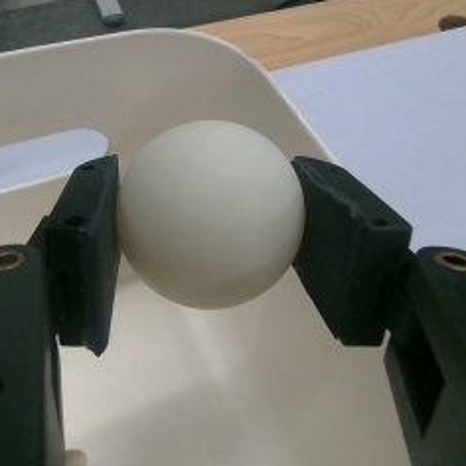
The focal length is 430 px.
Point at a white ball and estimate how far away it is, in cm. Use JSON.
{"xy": [210, 208], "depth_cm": 9.5}
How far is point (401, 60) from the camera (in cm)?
37.6
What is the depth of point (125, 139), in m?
0.170
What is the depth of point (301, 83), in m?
0.351
